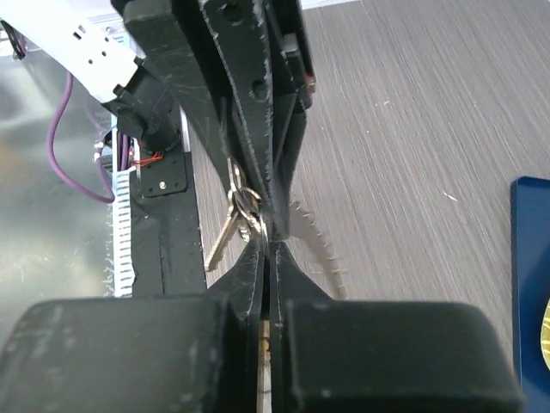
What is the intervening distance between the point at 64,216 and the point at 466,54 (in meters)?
0.723

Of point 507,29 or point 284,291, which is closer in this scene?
point 284,291

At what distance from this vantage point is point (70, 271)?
1.568 ft

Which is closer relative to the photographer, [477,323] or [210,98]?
[477,323]

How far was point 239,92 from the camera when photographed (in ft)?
0.479

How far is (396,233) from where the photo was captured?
480mm

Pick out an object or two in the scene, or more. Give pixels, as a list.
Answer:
- keyring [244,200]

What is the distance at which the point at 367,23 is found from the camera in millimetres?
624

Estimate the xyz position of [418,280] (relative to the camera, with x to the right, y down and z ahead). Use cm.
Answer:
(19.3, 10.1, 45.6)

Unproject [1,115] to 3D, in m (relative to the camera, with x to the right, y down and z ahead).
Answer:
(-0.480, -0.158, 0.581)

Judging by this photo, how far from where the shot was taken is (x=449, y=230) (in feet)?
1.571

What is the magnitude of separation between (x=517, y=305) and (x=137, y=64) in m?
0.565

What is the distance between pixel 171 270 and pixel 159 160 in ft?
0.577

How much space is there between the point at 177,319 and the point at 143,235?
0.496 meters

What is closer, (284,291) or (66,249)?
(284,291)

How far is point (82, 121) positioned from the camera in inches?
22.47

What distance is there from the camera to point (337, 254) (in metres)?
0.473

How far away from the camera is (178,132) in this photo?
1.768 feet
